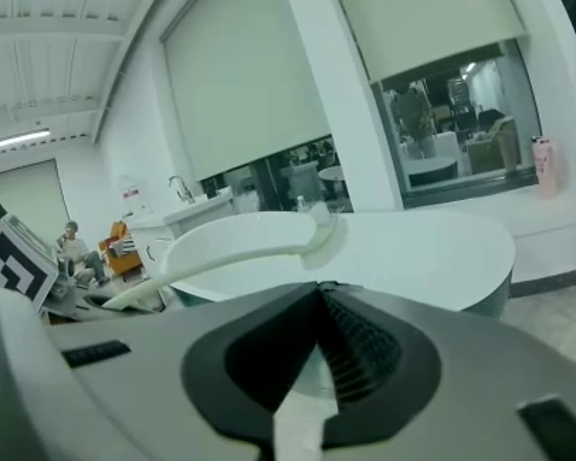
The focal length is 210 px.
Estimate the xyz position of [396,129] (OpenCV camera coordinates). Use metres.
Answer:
(0.593, -0.533, 0.985)

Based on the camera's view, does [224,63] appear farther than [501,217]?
Yes

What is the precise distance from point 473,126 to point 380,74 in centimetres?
57.3

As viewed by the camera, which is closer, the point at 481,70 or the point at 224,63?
the point at 481,70

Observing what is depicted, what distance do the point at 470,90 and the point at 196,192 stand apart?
7.285ft

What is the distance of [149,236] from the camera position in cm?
140.7

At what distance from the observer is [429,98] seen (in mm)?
822

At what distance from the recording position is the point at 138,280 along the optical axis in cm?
265.6

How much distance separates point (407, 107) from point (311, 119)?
21.31 inches

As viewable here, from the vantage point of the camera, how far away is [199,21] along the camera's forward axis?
117.9 cm

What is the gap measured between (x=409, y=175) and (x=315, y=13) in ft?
3.275

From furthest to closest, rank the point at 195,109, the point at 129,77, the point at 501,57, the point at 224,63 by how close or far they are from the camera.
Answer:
1. the point at 129,77
2. the point at 195,109
3. the point at 224,63
4. the point at 501,57

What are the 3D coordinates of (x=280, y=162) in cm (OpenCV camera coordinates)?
(-6.8, -52.2, 160.7)

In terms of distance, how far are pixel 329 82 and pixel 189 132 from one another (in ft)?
4.788

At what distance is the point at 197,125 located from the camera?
162.6 cm

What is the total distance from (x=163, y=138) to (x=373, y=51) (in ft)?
6.082

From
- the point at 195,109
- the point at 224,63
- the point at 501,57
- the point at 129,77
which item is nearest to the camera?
the point at 501,57

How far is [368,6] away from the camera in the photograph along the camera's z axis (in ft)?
2.002

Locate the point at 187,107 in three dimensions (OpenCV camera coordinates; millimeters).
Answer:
(-920, -1036, 1622)

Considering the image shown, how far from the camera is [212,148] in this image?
5.306 feet

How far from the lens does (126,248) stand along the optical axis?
2729mm

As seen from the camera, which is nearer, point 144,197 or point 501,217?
point 501,217

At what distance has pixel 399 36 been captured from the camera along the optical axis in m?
0.617
